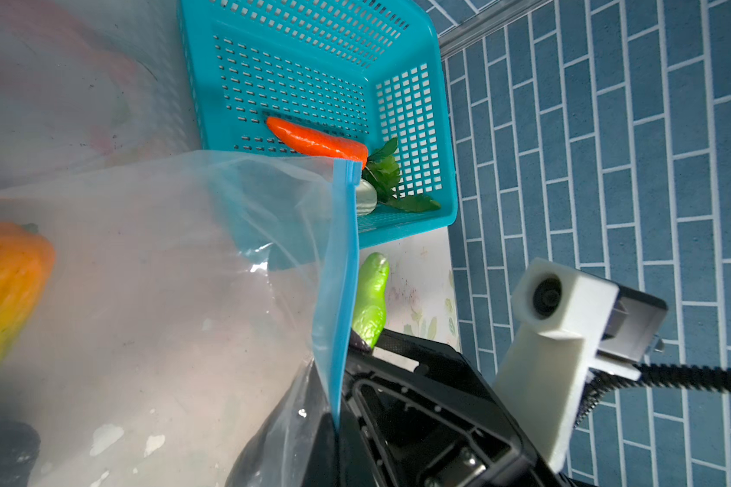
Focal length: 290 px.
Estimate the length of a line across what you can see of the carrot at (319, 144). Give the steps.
Actual size ≈ 12.6 cm
Edge pixels: (270, 130), (367, 158)
Size in the image = sqrt((367 - 270)^2 + (158 - 130)^2) = 101 px
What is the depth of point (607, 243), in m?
0.53
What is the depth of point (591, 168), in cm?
52.8
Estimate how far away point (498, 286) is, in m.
0.67
